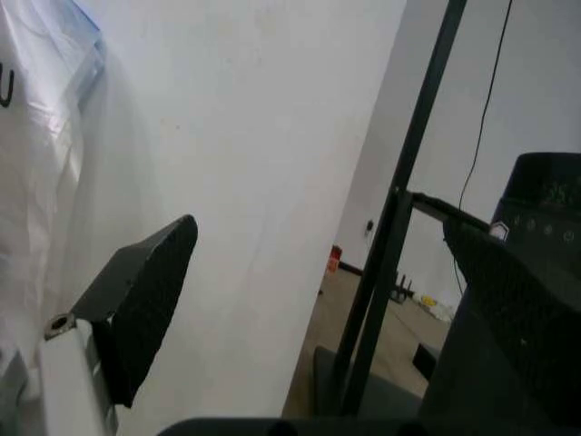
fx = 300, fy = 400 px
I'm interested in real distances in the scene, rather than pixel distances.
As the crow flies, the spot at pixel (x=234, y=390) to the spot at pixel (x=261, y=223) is 20.8 centimeters.
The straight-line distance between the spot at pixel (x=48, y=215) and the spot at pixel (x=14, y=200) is 4.1 centimeters.
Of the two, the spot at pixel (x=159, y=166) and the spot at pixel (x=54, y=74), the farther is the spot at pixel (x=159, y=166).
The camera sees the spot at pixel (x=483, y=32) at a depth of 237.3 centimeters.
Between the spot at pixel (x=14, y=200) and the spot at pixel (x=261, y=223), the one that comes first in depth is the spot at pixel (x=14, y=200).
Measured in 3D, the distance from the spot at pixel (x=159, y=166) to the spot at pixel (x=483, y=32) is 286.3 centimeters.
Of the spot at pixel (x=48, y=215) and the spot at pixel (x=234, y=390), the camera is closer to the spot at pixel (x=48, y=215).
